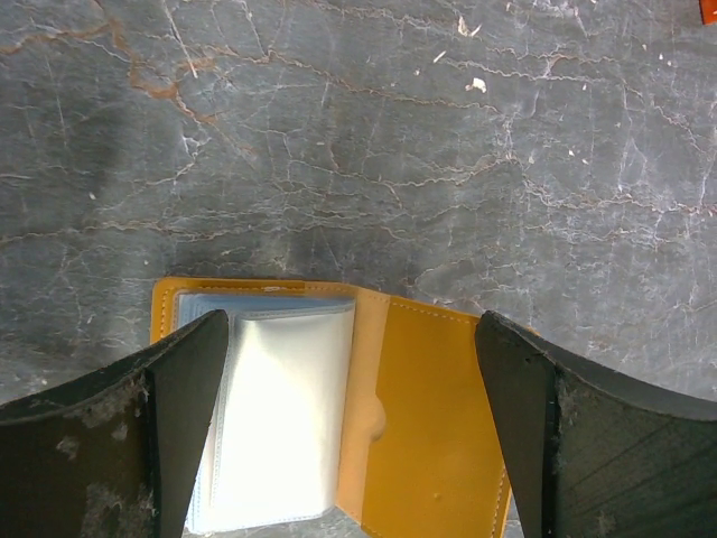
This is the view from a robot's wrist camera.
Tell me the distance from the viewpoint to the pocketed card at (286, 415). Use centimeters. 16.9 cm
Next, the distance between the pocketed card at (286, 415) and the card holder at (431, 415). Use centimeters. 5.6 cm
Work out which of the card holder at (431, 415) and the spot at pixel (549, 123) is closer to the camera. the card holder at (431, 415)
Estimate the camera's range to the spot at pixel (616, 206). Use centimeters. 24.1 cm
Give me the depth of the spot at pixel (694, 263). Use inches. 10.7 in
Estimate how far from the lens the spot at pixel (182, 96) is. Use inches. 6.3 in
